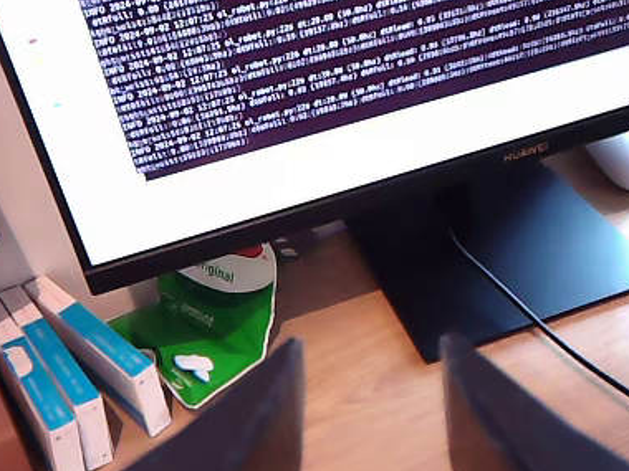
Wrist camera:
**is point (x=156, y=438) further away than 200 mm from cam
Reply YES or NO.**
YES.

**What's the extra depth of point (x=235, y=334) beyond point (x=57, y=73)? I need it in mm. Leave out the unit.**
155

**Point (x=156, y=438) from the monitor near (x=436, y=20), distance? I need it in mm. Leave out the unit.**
315

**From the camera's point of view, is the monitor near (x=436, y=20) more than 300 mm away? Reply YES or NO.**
YES.

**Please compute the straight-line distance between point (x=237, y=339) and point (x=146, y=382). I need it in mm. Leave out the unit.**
84

